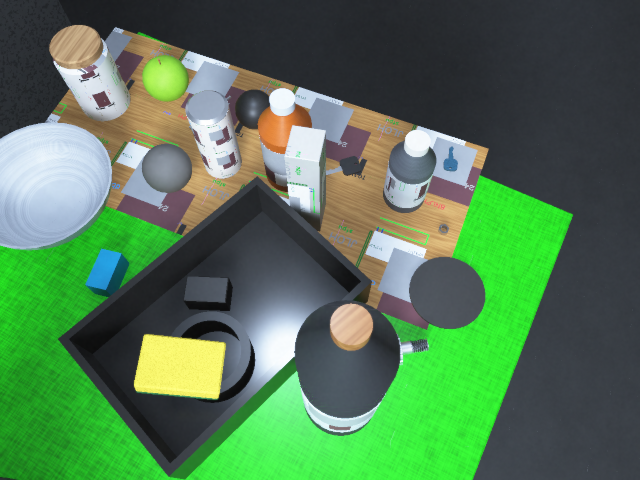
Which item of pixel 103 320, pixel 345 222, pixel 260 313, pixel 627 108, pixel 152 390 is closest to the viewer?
pixel 152 390

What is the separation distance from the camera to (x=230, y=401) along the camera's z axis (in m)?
0.678

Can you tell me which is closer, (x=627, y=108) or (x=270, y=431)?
(x=270, y=431)

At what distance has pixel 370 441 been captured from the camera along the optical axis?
2.169 ft

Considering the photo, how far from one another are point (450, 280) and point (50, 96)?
0.815 m

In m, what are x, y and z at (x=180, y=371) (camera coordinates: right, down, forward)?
(-0.149, 0.141, 0.609)

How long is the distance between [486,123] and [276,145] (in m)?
1.179

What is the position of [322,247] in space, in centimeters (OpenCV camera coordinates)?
(0.3, 0.9, 68.8)

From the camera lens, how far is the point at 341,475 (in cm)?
64.6

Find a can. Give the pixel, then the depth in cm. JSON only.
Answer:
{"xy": [214, 133], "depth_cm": 70.7}

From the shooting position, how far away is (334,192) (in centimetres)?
79.8

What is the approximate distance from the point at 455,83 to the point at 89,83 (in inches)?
50.16

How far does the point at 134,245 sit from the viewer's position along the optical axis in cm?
76.7

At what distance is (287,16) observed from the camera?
1.896 meters

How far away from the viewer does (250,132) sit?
33.13 inches

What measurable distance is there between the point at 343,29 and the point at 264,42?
26.3cm

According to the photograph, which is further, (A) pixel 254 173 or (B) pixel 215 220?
(A) pixel 254 173

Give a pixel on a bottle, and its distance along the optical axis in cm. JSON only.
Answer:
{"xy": [345, 364], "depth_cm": 42.3}

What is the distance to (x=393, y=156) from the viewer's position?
70.7 centimetres
